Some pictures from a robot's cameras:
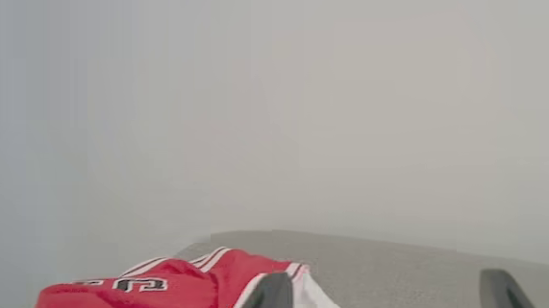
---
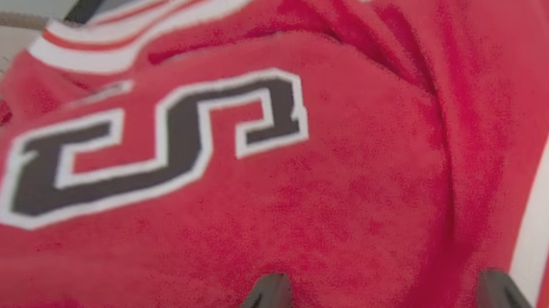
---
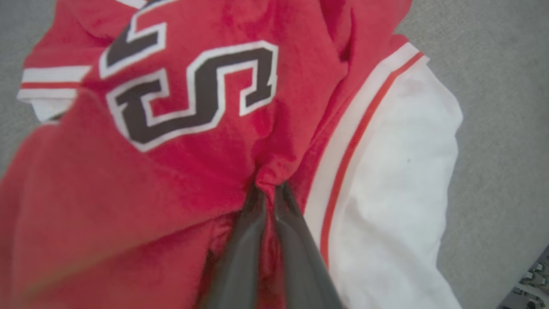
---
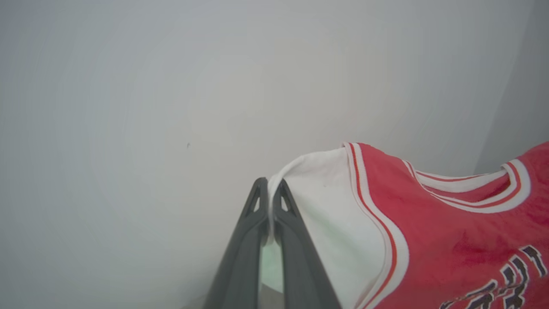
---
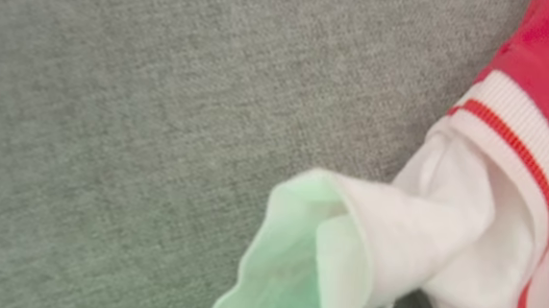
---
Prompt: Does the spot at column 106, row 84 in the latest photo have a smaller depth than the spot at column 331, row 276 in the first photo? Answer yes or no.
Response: Yes.

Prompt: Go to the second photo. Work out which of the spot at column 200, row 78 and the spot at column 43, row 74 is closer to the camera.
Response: spot at column 200, row 78

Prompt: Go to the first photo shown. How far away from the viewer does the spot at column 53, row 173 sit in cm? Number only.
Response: 84.0

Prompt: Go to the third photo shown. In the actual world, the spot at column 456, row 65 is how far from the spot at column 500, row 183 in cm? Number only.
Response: 9.4

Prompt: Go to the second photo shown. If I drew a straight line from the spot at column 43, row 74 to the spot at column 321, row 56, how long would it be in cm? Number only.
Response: 9.0

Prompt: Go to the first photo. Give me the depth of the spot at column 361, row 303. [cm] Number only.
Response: 38.8

